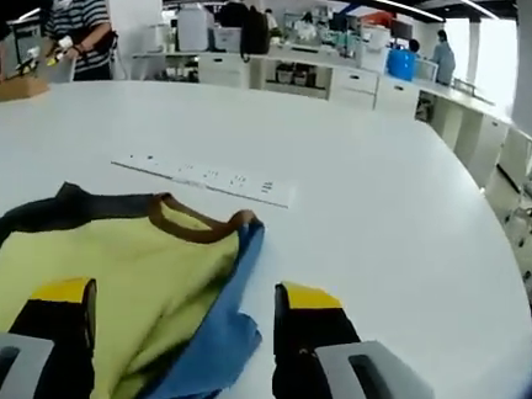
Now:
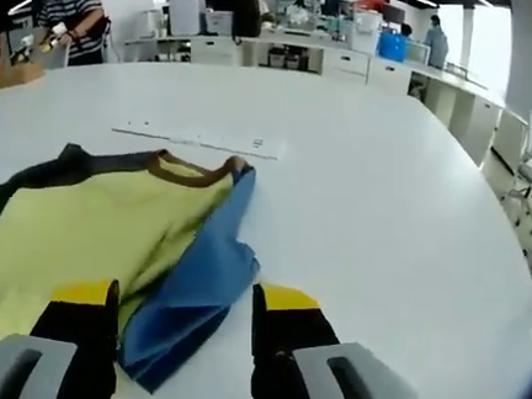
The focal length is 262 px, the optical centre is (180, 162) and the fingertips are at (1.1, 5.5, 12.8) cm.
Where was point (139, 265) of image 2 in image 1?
[138, 341]
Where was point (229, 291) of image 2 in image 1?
[229, 372]
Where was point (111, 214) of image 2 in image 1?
[108, 272]
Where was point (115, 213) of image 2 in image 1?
[113, 268]
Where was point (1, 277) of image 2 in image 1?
out of view
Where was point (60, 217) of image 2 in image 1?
[55, 266]
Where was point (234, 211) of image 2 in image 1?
[239, 277]
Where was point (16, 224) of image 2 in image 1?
[10, 273]
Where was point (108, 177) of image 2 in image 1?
[107, 224]
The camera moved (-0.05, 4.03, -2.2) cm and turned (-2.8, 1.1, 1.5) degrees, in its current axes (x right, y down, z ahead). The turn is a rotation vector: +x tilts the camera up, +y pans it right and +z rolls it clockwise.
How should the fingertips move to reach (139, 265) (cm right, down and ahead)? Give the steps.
Match in image 1: (138, 341)
Lens distortion: too large to triangulate
Estimated depth ≈ 17.8 cm
Right of the camera ≈ -2.9 cm
Down from the camera ≈ 7.5 cm
From the fingertips = (right, down, depth) − fingertips = (-2.9, 7.5, 17.8) − (1.1, 5.5, 12.8) = (-4.0, 2.0, 5.0) cm
Between the fingers? no
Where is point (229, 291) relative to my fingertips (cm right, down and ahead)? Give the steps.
Match in image 1: (229, 372)
Lens distortion: too large to triangulate
Estimated depth ≈ 15.5 cm
Right of the camera ≈ 3.2 cm
Down from the camera ≈ 8.4 cm
From the fingertips = (right, down, depth) − fingertips = (3.2, 8.4, 15.5) − (1.1, 5.5, 12.8) = (2.1, 2.9, 2.7) cm
Between the fingers? no
